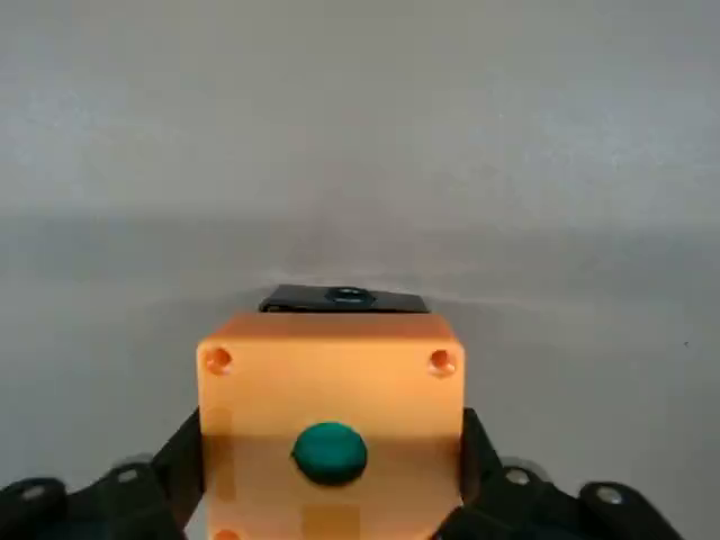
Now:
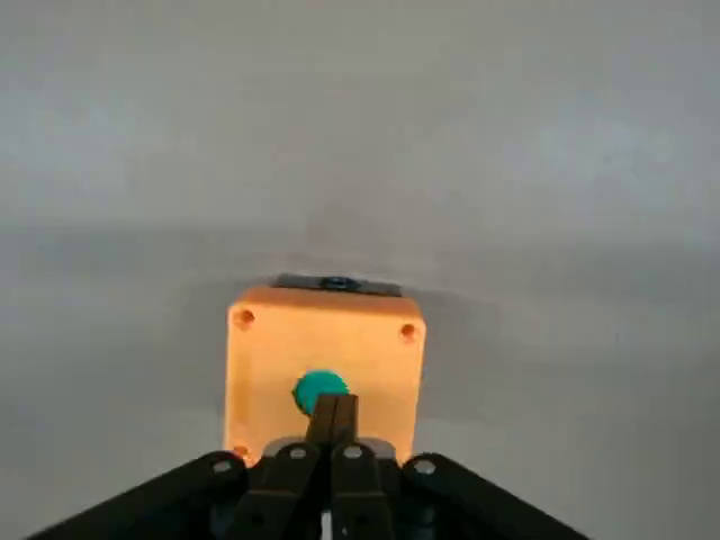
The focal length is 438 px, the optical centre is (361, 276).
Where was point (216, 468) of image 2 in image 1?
on the gripper
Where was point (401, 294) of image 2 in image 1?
[427, 307]
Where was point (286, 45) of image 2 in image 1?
out of view
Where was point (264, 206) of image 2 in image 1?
[254, 202]
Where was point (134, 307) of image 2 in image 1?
[98, 329]
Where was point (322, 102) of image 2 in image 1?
[322, 71]
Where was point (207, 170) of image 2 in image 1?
[182, 159]
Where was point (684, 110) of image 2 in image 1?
out of view
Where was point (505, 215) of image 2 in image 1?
[548, 206]
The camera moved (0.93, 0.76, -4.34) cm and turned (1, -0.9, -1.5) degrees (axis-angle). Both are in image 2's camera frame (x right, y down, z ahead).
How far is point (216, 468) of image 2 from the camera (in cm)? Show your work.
Same point in image 1: it moves with the camera, so can't triangulate
Depth ≈ 10.2 cm
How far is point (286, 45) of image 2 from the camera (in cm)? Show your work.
Same point in image 1: out of view, so can't triangulate
Depth ≈ 22.6 cm
